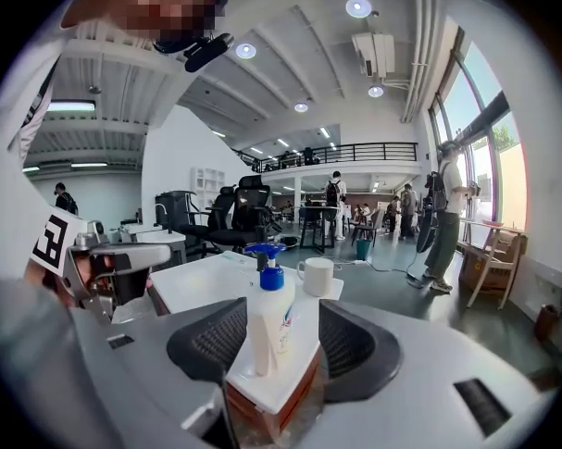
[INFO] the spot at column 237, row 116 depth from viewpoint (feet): 21
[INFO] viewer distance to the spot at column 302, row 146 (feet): 28
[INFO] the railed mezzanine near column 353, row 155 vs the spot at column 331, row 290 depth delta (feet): 17
